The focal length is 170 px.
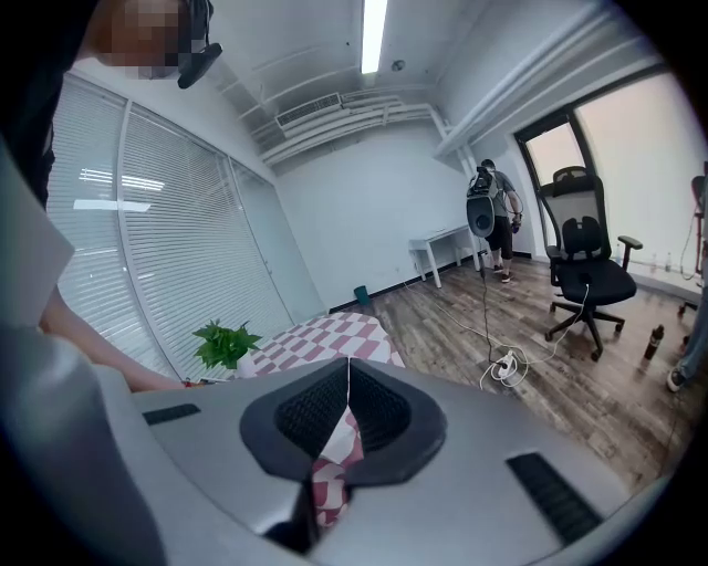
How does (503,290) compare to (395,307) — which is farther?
(395,307)

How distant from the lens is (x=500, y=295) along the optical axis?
1.45m

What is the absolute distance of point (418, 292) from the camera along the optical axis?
7.840ft

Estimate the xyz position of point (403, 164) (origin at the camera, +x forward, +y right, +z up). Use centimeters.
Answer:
(246.4, 82.0, 193.0)

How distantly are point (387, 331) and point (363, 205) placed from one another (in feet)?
6.44

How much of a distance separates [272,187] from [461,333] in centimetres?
306.8

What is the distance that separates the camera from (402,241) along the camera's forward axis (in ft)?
8.87

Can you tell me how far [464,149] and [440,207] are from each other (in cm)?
105.2

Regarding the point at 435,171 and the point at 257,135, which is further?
the point at 435,171

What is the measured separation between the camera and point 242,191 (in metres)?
1.39

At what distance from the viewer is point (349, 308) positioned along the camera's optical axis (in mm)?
2786

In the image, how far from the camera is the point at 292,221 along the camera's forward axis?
257.1 cm

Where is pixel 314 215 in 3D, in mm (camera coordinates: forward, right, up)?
(2580, -653, 1017)

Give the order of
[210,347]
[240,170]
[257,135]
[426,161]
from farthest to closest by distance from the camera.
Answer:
[426,161] > [257,135] > [240,170] > [210,347]

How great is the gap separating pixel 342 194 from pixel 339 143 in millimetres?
959

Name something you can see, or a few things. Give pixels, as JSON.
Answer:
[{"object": "person", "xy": [492, 210]}, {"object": "office chair", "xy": [586, 271]}]

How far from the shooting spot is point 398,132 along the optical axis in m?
2.35

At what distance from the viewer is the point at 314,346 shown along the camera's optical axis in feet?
2.10
